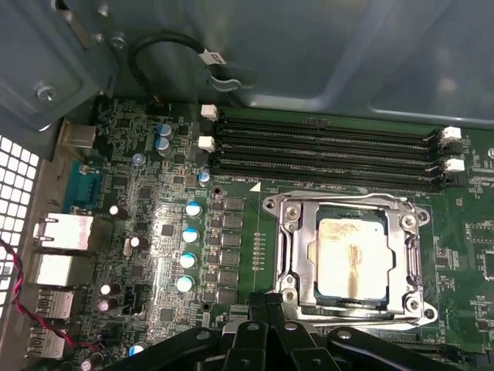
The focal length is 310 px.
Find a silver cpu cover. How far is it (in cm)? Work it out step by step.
Location: (349, 268)
Endpoints: (276, 258), (420, 262)
Span in pixels = √((420 - 276)² + (262 - 258)²) = 144 px
Real span ≈ 8.3 cm
Distance from the camera = focal length × real span / span in pixels = 310 × 8.3 / 144 = 17.9 cm
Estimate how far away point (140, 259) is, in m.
0.173
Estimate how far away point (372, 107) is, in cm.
19.2
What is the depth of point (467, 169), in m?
0.196
